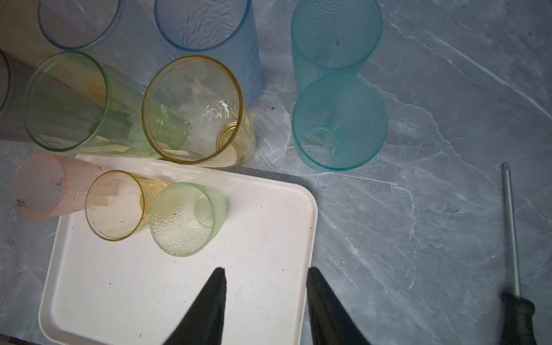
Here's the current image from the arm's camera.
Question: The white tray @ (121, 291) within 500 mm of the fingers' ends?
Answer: yes

